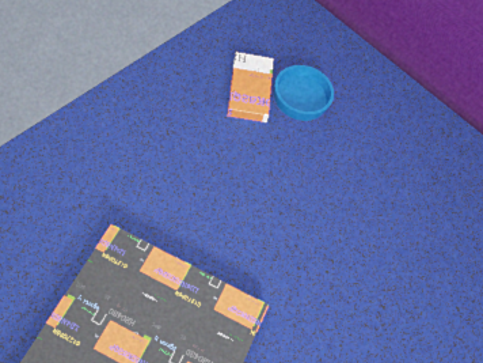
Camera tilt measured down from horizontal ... 62°
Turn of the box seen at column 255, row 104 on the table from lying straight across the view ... 85°
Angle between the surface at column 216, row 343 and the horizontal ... 0°
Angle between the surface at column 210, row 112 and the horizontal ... 0°
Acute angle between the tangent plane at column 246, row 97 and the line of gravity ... 90°
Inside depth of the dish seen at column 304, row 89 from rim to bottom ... 0.5 inches
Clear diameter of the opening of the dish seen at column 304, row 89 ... 2.4 inches
